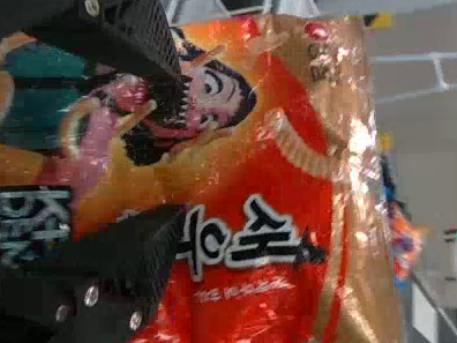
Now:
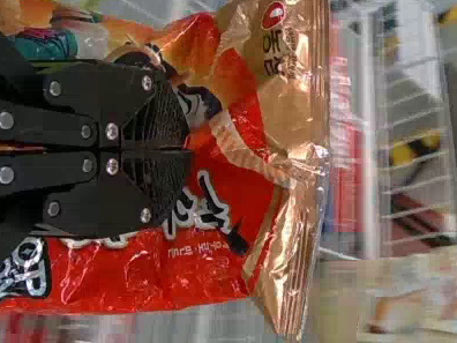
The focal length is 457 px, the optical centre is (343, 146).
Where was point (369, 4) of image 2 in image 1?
out of view
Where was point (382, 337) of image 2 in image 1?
out of view
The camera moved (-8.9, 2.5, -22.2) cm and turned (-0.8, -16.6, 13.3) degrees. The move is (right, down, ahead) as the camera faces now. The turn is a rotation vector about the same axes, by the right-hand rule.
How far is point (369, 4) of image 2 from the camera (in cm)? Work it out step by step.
In image 1: out of view, so can't triangulate
Depth by eye ≈ 59.8 cm
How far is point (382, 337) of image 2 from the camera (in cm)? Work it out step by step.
In image 1: out of view, so can't triangulate
Depth by eye ≈ 32.4 cm
